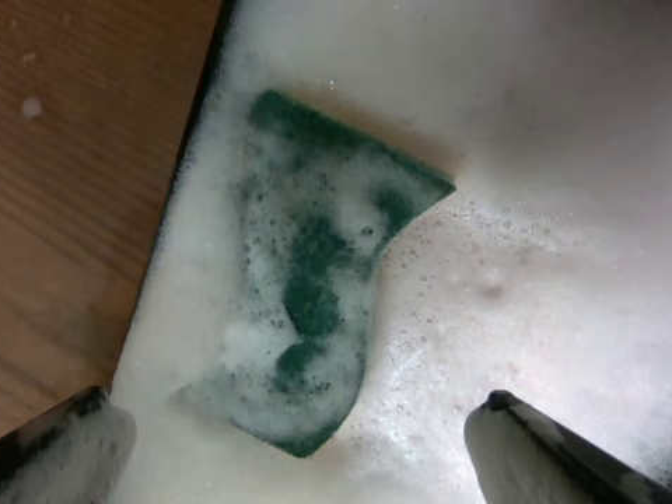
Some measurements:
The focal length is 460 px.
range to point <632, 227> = 164 millimeters.
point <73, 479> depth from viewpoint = 81 millimeters.
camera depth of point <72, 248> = 193 millimeters.
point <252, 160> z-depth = 164 millimeters.
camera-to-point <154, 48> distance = 168 millimeters.
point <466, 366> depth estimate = 179 millimeters.
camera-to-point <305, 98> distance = 165 millimeters.
